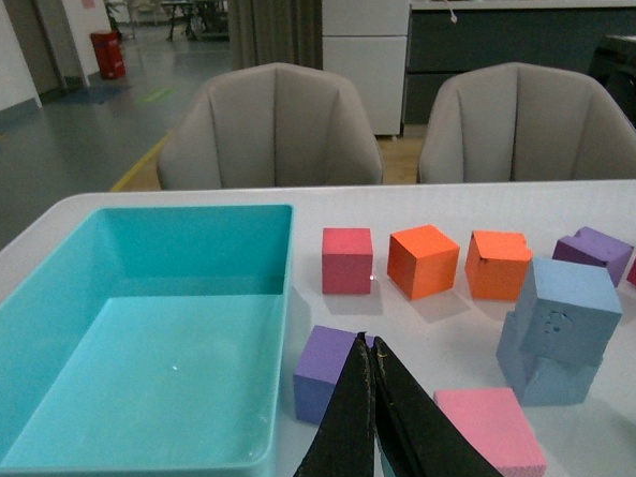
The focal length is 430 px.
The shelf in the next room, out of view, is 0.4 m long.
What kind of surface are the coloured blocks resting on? They are resting on a white tabletop.
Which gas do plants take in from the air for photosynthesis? Carbon dioxide
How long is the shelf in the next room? The shelf is 0.4 m long.
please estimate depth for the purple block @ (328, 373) about 13.3 in
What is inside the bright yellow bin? The bin is teal, and it's empty.
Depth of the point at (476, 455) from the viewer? about 2.5 in
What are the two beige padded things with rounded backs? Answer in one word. Chairs
